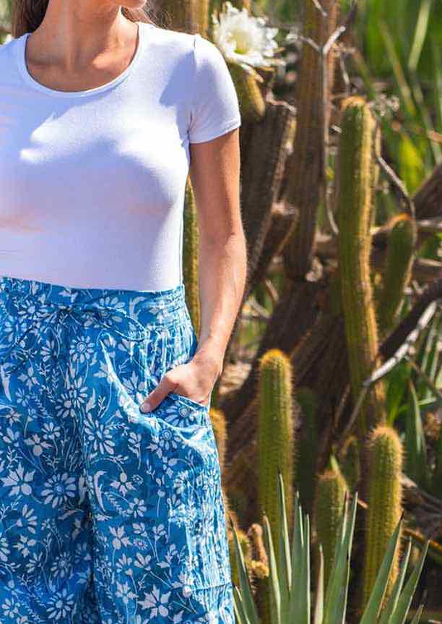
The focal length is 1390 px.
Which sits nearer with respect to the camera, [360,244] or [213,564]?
[213,564]

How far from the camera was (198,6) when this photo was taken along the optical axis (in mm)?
3920

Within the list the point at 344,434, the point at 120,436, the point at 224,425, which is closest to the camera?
the point at 120,436

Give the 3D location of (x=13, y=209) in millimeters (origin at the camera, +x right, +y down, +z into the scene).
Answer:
(-363, -179, 2445)

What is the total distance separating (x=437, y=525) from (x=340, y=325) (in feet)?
2.43

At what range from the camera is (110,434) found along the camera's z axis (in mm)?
2445

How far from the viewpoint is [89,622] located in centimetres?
258

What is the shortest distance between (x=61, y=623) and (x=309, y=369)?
6.28 feet

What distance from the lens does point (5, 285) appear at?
253 centimetres

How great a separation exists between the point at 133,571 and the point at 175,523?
0.38 feet

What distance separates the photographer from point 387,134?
604cm

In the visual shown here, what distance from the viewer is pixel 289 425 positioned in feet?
11.5

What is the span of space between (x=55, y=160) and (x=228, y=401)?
210 centimetres

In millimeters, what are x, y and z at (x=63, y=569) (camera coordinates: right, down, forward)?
(-290, 474, 2541)

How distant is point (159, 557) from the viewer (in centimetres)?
246

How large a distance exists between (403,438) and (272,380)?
110 cm

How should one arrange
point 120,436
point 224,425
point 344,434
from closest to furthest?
1. point 120,436
2. point 224,425
3. point 344,434

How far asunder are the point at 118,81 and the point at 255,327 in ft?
11.9

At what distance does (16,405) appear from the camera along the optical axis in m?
2.48

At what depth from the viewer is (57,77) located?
2523 mm

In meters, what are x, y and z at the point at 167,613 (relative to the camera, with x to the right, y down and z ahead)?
(-0.10, 0.54, 2.47)

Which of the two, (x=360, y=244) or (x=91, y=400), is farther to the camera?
(x=360, y=244)

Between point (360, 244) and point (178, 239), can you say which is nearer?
point (178, 239)
